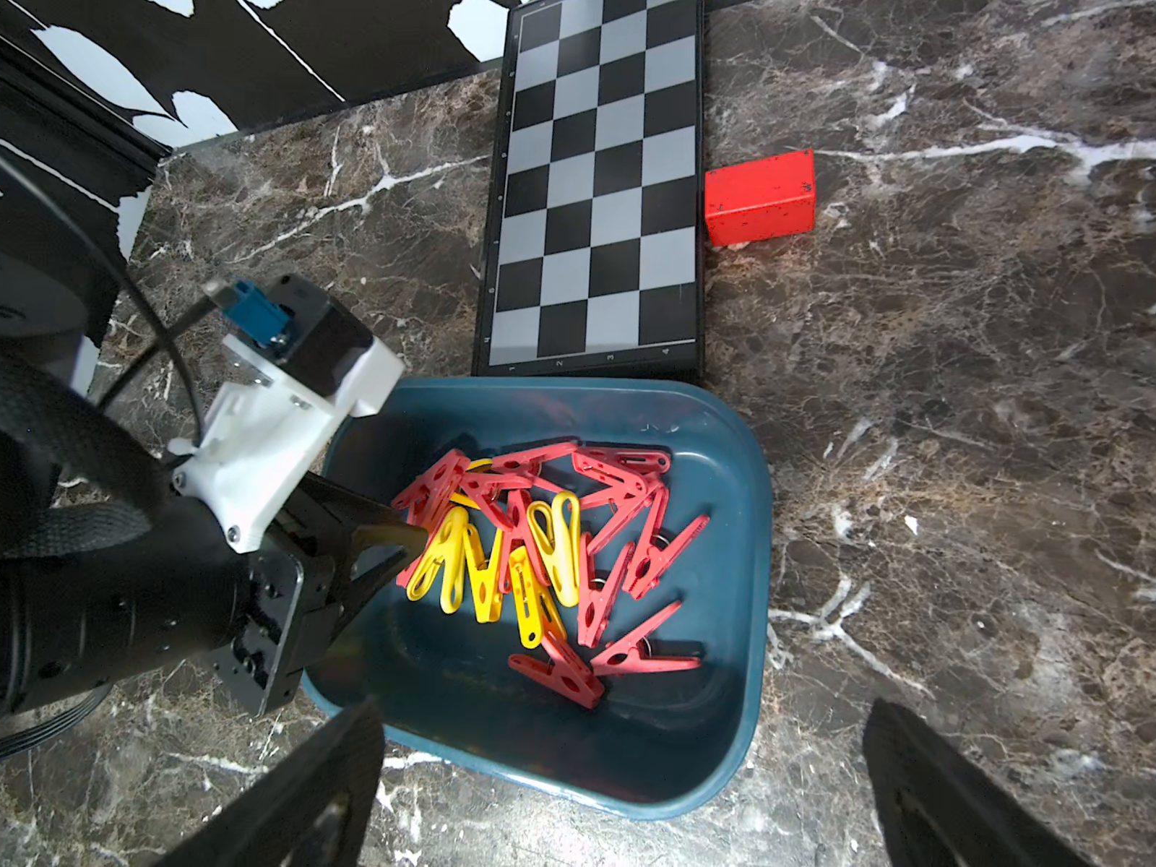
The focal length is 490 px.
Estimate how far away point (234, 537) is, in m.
0.183
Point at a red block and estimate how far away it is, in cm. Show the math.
Pixel: (760, 198)
Endpoints: (705, 210), (815, 189)
Size in pixels = √((815 − 705)² + (210 − 189)²) = 112 px
True size ≈ 5.8 cm
Distance = focal length × true size / size in pixels = 490 × 5.8 / 112 = 25.4 cm
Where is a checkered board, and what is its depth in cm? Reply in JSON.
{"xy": [597, 188], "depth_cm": 30.3}
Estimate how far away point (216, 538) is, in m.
0.180
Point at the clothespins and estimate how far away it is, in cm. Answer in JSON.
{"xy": [534, 555], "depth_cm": 28.2}
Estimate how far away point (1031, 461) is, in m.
0.224
